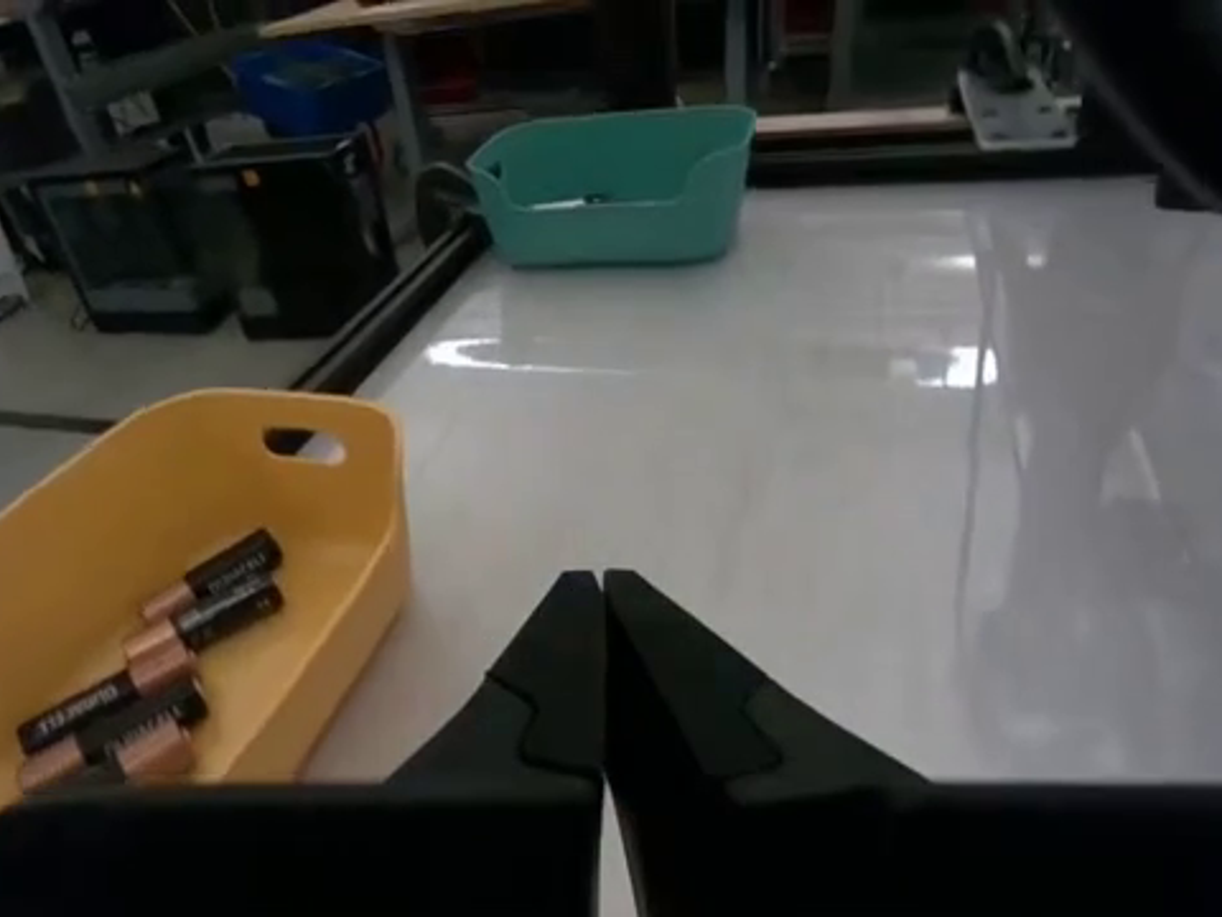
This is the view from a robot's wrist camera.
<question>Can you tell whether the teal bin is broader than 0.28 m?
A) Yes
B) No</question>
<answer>B)</answer>
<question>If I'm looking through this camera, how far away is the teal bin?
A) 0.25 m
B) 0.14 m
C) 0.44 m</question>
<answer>C)</answer>
